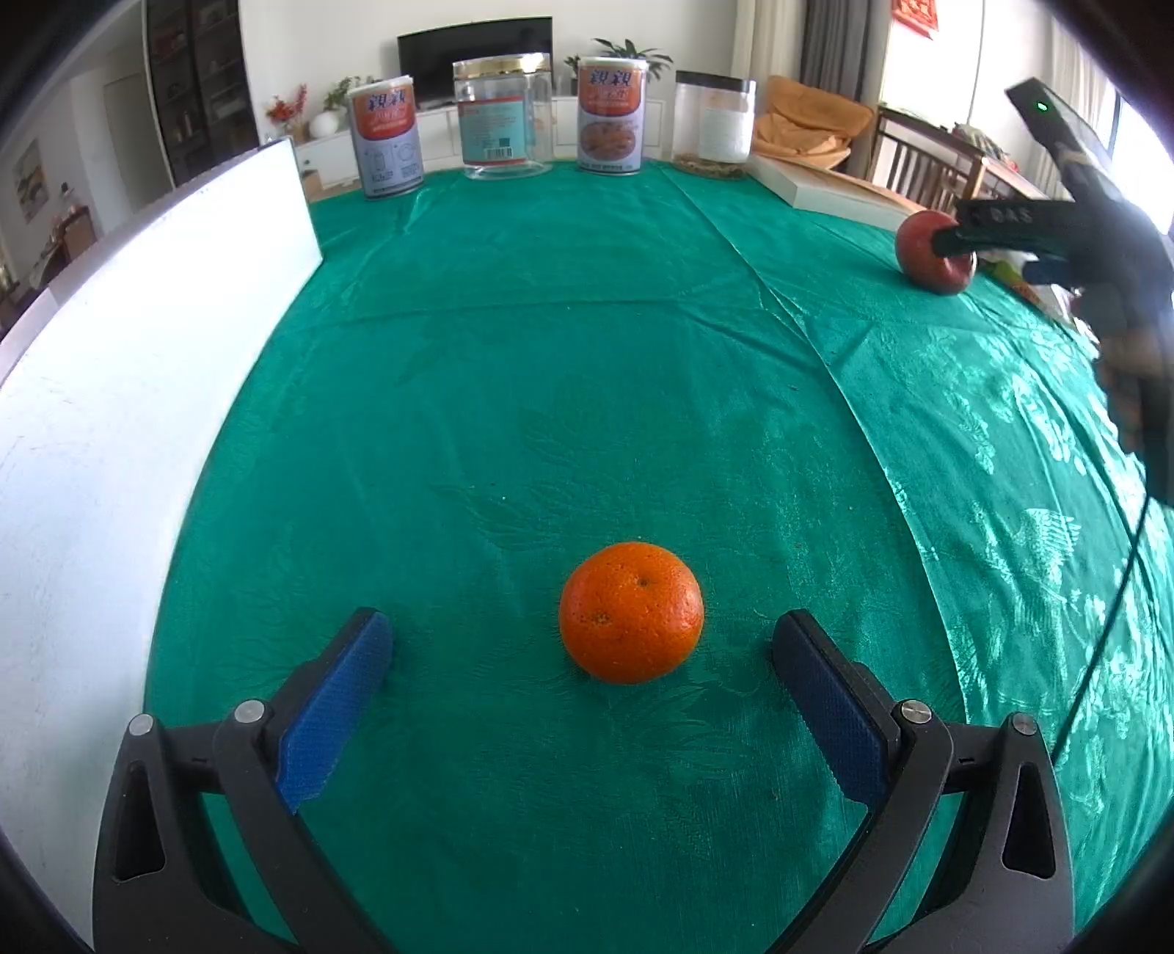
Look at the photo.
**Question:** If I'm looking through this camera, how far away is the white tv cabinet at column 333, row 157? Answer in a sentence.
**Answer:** I'd estimate 1.823 meters.

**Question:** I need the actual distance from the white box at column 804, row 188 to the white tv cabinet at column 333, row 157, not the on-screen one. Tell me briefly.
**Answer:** approx 2.778 meters

